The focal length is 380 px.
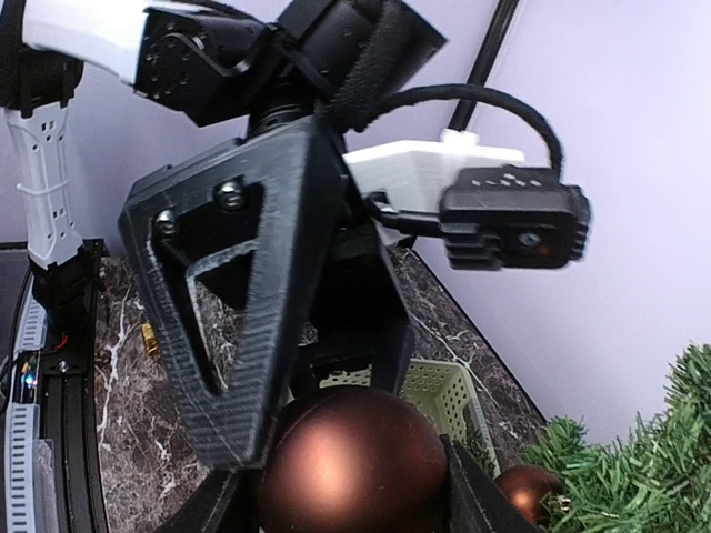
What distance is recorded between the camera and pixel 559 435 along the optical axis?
0.218 meters

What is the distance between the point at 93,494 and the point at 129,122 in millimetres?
546

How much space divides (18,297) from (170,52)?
55.5 centimetres

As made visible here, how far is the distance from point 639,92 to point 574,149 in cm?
16.3

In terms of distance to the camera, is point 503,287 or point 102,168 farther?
point 503,287

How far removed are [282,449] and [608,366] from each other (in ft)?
2.182

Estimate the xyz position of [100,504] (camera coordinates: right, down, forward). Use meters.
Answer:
(-0.274, 0.265, 0.307)

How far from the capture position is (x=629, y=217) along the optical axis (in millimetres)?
496

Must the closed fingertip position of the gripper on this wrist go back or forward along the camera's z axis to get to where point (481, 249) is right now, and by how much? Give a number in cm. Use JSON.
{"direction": "forward", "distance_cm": 3.5}

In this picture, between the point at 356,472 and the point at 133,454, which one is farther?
the point at 133,454

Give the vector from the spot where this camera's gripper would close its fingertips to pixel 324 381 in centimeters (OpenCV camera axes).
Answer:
(-1.1, 0.6, 9.4)

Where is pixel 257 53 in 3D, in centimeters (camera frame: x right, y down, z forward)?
(-4.5, -10.8, 16.9)

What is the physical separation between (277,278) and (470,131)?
32.92 inches

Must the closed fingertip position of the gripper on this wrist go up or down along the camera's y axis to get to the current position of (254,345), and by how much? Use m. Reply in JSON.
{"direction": "up", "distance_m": 0.036}

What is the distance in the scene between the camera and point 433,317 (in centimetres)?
75.8

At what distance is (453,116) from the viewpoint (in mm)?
797

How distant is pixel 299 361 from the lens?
17.6cm

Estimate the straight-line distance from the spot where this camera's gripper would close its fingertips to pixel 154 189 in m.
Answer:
0.093

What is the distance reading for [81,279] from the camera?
1.362ft

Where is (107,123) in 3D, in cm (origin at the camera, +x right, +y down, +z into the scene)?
(-39.2, -23.6, 51.2)

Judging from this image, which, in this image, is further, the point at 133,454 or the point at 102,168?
the point at 102,168

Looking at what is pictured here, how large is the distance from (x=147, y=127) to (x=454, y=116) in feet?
2.097

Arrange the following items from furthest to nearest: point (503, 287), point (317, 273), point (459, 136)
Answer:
point (503, 287) > point (459, 136) > point (317, 273)

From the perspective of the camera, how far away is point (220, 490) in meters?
0.067

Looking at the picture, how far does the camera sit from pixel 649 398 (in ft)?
1.494

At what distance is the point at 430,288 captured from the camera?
2.752 feet

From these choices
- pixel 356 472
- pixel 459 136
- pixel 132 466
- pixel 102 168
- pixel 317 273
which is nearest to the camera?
pixel 356 472
